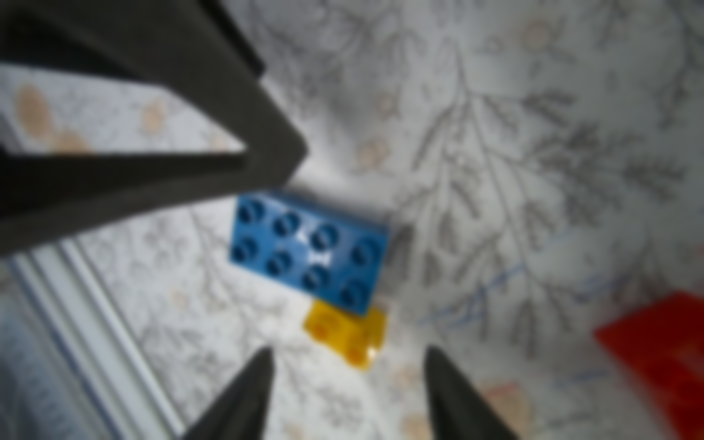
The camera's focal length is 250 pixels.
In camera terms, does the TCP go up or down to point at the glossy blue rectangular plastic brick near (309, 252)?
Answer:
up
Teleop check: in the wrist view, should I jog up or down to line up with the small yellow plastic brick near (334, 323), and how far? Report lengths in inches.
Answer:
0.3 inches up
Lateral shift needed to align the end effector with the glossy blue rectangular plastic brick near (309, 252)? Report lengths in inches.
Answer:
0.6 inches left
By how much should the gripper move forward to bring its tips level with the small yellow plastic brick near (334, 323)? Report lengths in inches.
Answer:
0.4 inches
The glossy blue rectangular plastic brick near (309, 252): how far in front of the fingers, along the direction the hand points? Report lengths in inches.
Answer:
0.8 inches
